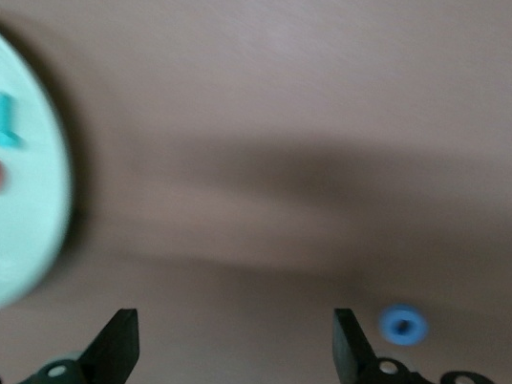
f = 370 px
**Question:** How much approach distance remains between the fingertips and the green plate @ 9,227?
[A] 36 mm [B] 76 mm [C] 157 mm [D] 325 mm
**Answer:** [B] 76 mm

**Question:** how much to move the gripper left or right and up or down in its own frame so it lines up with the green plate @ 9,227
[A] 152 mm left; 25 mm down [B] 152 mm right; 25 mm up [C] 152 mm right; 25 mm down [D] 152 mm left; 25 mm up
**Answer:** [D] 152 mm left; 25 mm up

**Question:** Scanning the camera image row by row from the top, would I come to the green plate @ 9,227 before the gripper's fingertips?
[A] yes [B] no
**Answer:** [A] yes

